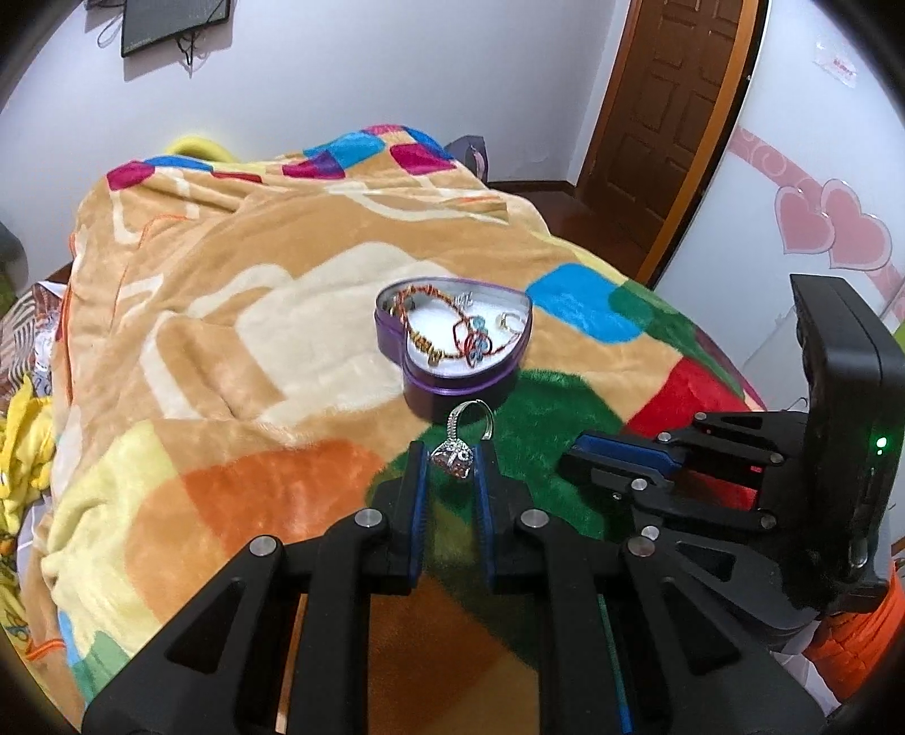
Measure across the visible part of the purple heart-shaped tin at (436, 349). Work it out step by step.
Actual size ≈ 9.0 cm
Edges: (378, 347), (524, 353)
Size in pixels = √((524 − 378)² + (353 − 347)²) = 146 px
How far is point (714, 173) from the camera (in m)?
0.742
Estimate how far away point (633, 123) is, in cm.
136.5
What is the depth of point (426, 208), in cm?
35.5
